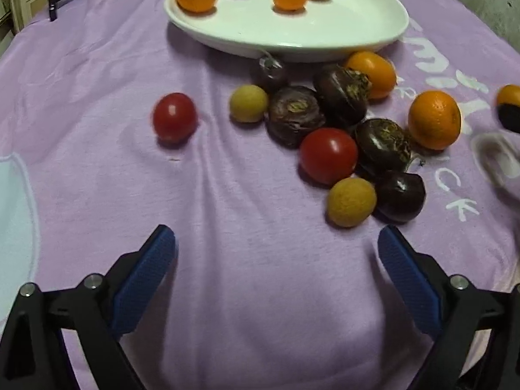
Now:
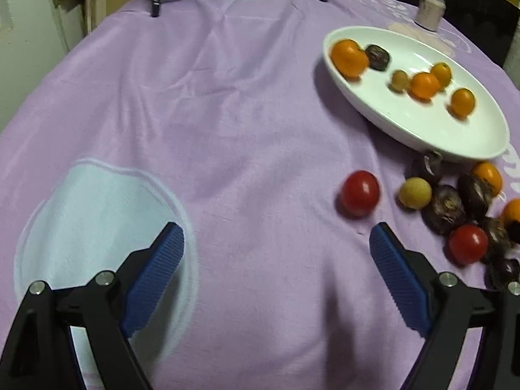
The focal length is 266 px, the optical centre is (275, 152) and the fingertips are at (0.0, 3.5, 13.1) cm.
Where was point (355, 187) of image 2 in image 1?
[161, 111]
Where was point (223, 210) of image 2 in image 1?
[53, 165]
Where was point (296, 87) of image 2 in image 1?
[147, 38]
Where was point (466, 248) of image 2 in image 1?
[319, 159]
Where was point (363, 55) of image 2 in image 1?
out of view
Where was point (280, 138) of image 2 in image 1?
[117, 88]
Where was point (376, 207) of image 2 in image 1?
[196, 129]
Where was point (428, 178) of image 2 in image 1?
[264, 82]
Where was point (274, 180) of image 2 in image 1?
[99, 126]
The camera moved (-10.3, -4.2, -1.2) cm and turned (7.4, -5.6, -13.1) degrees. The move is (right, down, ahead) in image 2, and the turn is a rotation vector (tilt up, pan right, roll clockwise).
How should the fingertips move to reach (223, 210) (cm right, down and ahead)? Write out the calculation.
Match in image 1: (53, 165)
Lens distortion: too large to triangulate
Depth by eye ≈ 16.3 cm
Right of the camera ≈ -3.3 cm
Down from the camera ≈ 3.7 cm
From the fingertips = (right, down, depth) − fingertips = (-3.3, 3.7, 16.3) − (0.0, 3.5, 13.1) = (-3.3, 0.2, 3.2) cm
Between the fingers? no
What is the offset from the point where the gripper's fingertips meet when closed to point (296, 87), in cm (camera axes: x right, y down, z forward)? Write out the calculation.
Match in image 1: (147, 38)
Lens distortion: too large to triangulate
Depth by eye ≈ 27.1 cm
Right of the camera ≈ 2.2 cm
Down from the camera ≈ -6.8 cm
From the fingertips = (right, down, depth) − fingertips = (2.2, -6.8, 27.1) − (0.0, 3.5, 13.1) = (2.2, -10.3, 14.0) cm
Between the fingers? no
